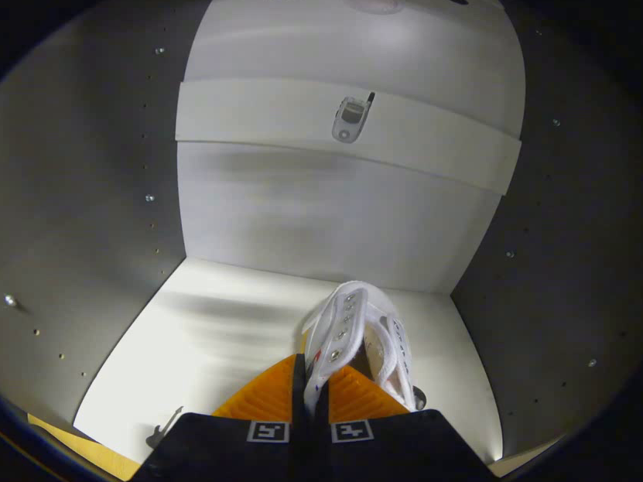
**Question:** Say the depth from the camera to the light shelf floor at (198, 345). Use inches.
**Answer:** ~7.3 inches.

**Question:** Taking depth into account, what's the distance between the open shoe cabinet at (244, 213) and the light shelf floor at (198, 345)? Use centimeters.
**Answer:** ~15.5 centimeters.

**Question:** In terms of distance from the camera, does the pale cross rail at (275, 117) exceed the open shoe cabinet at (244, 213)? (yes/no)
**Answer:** No.

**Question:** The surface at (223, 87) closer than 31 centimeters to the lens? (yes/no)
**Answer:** Yes.

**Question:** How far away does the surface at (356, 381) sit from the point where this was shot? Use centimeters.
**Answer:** ~10.2 centimeters.

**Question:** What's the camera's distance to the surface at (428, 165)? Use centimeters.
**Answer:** ~21.2 centimeters.

